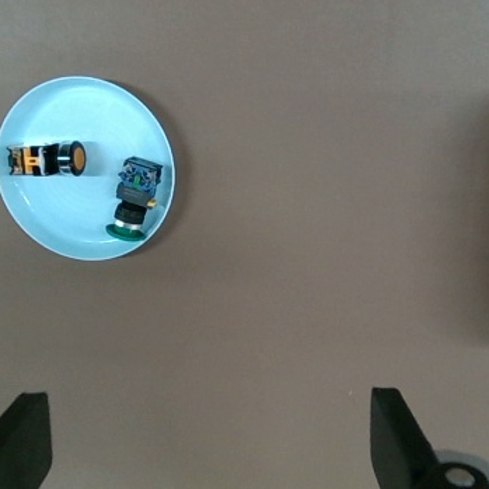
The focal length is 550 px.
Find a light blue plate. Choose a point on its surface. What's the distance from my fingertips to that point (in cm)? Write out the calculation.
Where the fingertips would meet: at (214, 400), depth ≈ 16.4 cm
Light blue plate: at (65, 210), depth ≈ 56.2 cm
Ahead = object depth - fingertip depth = 56.2 - 16.4 = 39.8 cm
Right of the fingertips ≈ -17.9 cm
Down from the fingertips ≈ -4.6 cm
Straight-line distance = √(ahead² + right² + down²) = √(39.8² + (-17.9)² + (-4.6)²) = 43.9 cm
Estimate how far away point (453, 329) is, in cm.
54.6
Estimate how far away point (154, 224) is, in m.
0.541
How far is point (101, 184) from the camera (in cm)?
55.2
